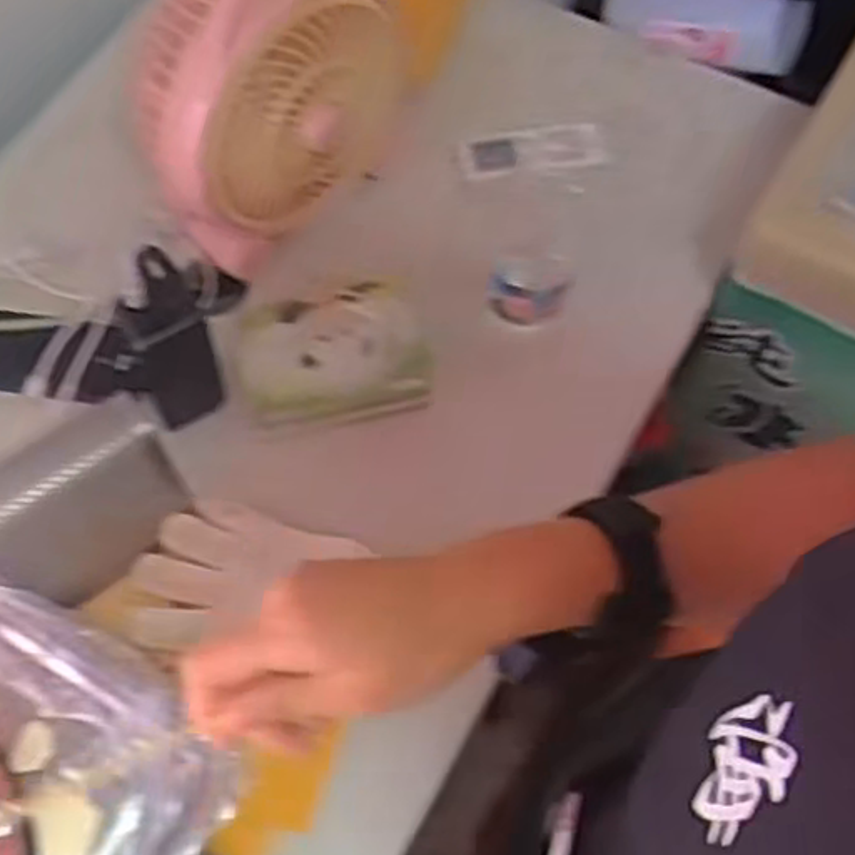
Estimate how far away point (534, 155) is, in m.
0.922
